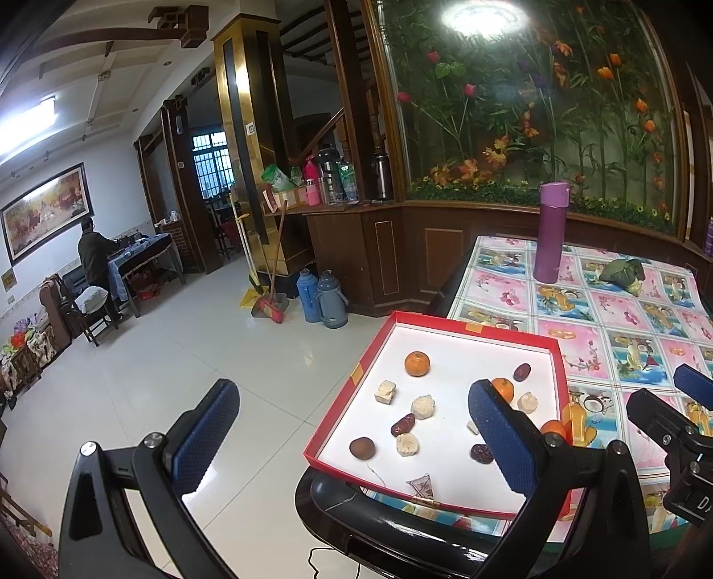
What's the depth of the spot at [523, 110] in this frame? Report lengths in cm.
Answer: 94 centimeters from the camera.
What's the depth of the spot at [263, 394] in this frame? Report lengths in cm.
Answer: 140 centimeters from the camera.
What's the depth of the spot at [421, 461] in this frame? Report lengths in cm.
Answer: 24 centimeters from the camera.
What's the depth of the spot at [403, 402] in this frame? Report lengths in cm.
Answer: 31 centimeters from the camera.
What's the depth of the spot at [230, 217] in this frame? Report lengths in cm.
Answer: 372 centimeters from the camera.
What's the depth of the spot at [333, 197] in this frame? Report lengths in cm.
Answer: 179 centimeters from the camera.
